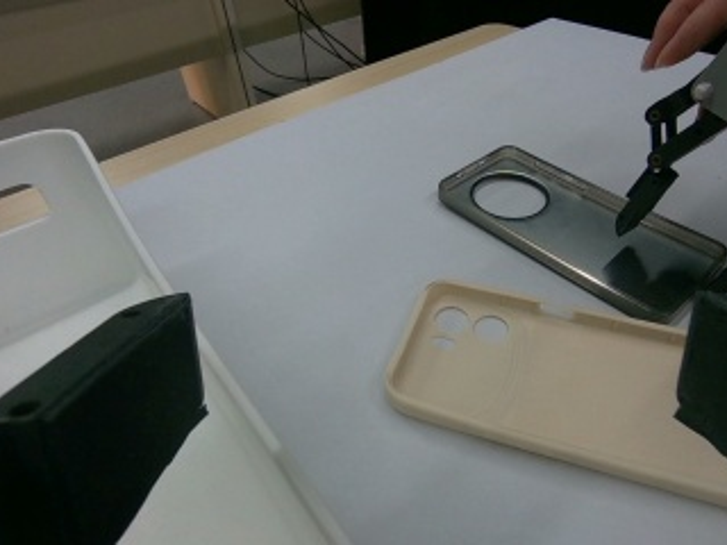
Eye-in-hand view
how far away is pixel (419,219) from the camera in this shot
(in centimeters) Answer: 33.0 centimeters
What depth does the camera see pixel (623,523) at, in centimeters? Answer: 17.9 centimeters
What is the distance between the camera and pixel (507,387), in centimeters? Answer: 22.7 centimeters
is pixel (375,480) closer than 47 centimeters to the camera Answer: yep
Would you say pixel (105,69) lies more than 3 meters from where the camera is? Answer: nope
